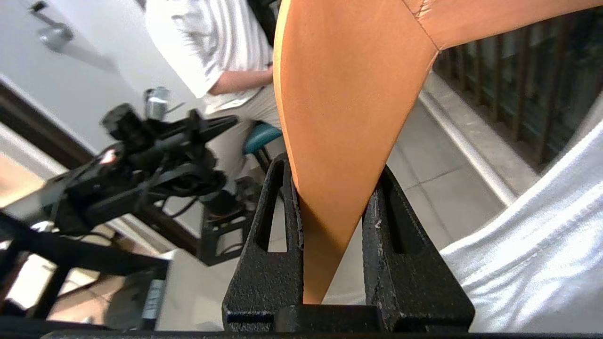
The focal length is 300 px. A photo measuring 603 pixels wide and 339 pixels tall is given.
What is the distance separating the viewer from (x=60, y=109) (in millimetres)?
1211

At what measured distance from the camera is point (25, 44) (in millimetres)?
1164

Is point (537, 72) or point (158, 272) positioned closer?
point (158, 272)

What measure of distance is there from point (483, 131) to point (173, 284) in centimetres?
131.8

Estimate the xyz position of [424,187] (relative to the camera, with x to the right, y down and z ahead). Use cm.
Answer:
(60.8, 8.8, 153.9)

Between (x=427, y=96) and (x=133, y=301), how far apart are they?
1.565m

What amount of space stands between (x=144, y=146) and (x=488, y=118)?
1255 millimetres

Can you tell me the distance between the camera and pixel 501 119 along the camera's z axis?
1.176m

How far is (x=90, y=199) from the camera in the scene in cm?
59.6

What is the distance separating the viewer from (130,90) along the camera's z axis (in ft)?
5.079

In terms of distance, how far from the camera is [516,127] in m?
1.073

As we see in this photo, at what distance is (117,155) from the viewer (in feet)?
1.799

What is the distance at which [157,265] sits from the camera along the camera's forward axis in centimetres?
33.7

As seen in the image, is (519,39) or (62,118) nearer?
(519,39)

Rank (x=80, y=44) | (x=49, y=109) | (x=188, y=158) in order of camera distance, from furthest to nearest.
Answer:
(x=80, y=44) → (x=49, y=109) → (x=188, y=158)

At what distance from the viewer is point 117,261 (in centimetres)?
32.4

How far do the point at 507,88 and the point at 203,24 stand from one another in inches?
44.23

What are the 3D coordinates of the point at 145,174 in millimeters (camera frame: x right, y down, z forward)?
(-299, 10, 574)

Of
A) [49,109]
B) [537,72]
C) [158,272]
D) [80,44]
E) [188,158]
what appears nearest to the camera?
[158,272]

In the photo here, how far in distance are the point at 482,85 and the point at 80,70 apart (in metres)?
1.699

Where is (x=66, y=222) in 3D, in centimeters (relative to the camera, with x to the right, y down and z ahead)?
(-47.8, 10.6, 60.9)

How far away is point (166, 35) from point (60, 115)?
0.549 m
